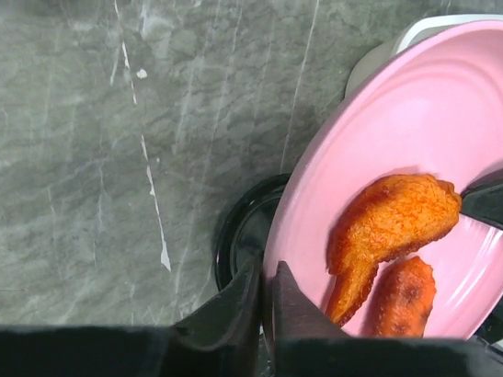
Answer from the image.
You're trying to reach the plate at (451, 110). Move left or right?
right
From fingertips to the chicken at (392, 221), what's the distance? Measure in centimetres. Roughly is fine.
6 cm
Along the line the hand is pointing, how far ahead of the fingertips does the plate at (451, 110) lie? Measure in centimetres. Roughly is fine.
7 cm
